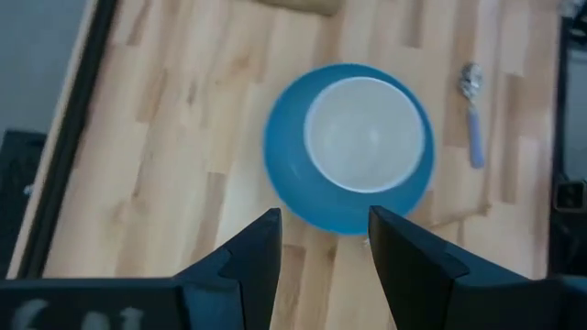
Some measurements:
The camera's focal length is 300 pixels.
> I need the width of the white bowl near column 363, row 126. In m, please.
0.153 m
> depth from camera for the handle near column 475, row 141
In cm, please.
46.1 cm
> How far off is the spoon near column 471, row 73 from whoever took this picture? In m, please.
0.462 m
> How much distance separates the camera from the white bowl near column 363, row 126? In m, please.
0.422 m
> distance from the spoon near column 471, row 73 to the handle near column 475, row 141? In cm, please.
10.7 cm
